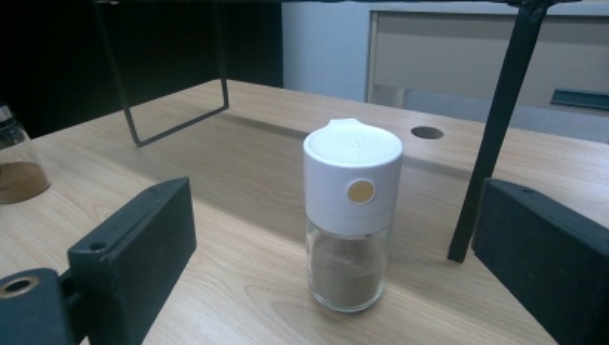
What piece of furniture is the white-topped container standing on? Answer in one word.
Table
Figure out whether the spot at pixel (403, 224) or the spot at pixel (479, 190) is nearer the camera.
the spot at pixel (479, 190)
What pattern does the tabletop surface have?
Light wood grain
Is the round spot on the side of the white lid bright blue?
No, the round spot on the side of the white lid is yellowish-gold.
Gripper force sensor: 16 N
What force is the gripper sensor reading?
The gripper force sensor is reading 16 N.
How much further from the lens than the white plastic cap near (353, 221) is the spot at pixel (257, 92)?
approx. 64.8 cm
